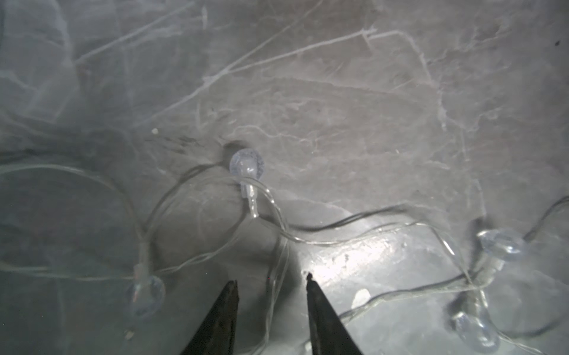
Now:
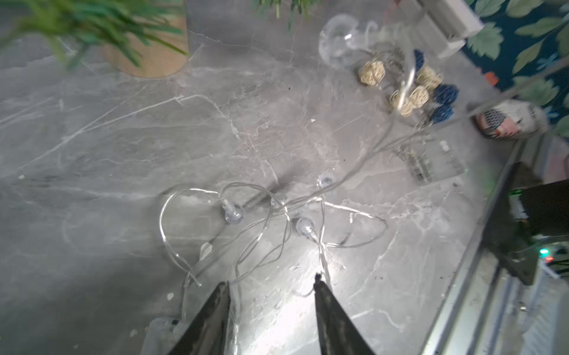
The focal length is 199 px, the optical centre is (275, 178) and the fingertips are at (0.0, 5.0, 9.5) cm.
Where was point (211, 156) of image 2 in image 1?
[396, 153]
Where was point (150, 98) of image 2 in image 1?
[325, 27]
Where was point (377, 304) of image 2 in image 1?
out of view
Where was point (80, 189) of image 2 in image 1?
[220, 167]
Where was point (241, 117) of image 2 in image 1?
[458, 90]
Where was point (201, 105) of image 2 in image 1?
[400, 54]
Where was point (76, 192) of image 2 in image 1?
[215, 169]
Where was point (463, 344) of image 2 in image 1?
out of view
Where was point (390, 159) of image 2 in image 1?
out of view
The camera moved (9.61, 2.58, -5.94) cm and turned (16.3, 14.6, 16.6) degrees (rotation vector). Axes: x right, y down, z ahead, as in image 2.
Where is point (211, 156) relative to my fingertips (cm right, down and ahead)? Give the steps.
Match in image 1: (396, 153)
Lens distortion: small
Without the rotation = (396, 153) rotated by (-16.3, -14.6, -16.6) degrees = (331, 186)
Shift in x = 331 - 211 = 120 px
Pixels from centre = 331 - 275 = 56 px
Depth = (focal length · move right - pixels from centre · move ahead) / shift = (199 · 9.61 - 56 · (-5.94)) / 120 = (1912.39 - (-332.64)) / 120 = 2245.03 / 120 = 18.7 cm
Right of the camera = (x - centre x) · depth / focal length = (211 - 275) · 18.7 / 199 = -6.0 cm
Down from the camera = (y - centre y) · depth / focal length = (156 - 178) · 18.7 / 199 = -2.1 cm
From the fingertips = (right, down, depth) - fingertips = (-6.0, -2.1, 18.7) - (0.0, 5.0, 9.5) = (-6.0, -7.1, 9.2) cm
Between the fingers? no
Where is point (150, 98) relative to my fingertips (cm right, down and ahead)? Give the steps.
Match in image 1: (325, 27)
Lens distortion: small
Without the rotation = (325, 27) rotated by (-16.3, -14.6, -16.6) degrees = (240, 102)
Shift in x = 240 - 150 = 90 px
Pixels from centre = 240 - 275 = -35 px
Depth = (focal length · move right - pixels from centre · move ahead) / shift = (199 · 9.61 - (-35) · (-5.94)) / 90 = (1912.39 - 207.9) / 90 = 1704.49 / 90 = 18.9 cm
Right of the camera ≈ -11.8 cm
Down from the camera ≈ -7.1 cm
From the fingertips = (right, down, depth) - fingertips = (-11.8, -7.1, 18.9) - (0.0, 5.0, 9.5) = (-11.8, -12.1, 9.4) cm
Between the fingers? no
